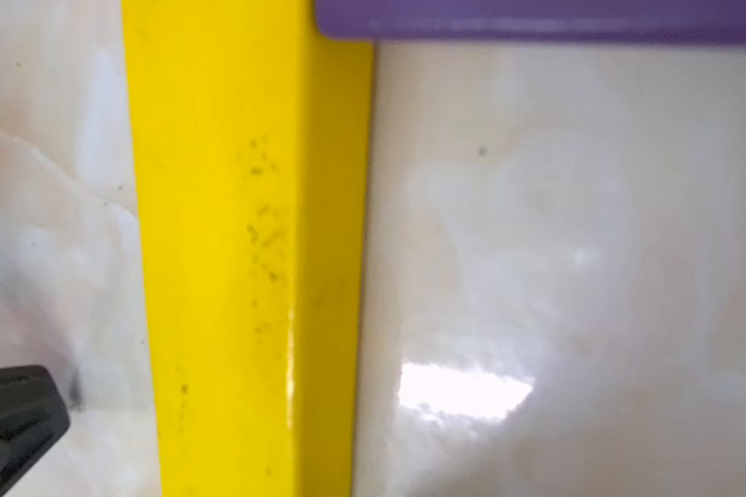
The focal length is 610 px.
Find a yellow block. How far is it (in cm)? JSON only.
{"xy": [249, 95], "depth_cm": 6.8}
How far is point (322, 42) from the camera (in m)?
0.07
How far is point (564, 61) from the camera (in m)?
0.07
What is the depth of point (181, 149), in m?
0.07
